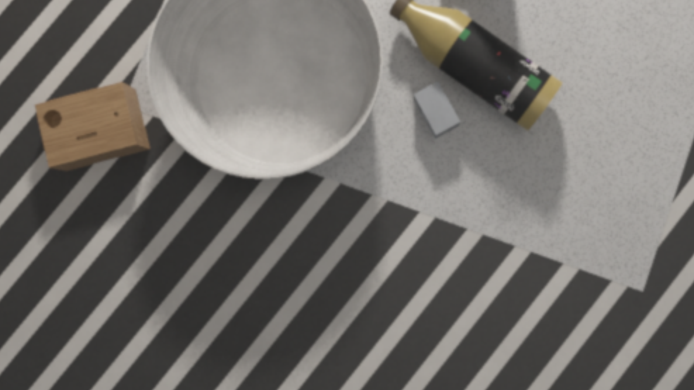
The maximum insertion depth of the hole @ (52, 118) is 0.018 m.
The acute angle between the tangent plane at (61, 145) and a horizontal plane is 0°.
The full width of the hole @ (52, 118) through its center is 0.021 m.
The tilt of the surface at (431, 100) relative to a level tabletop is 0°.
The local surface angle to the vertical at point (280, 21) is 90°.
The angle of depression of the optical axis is 84°.
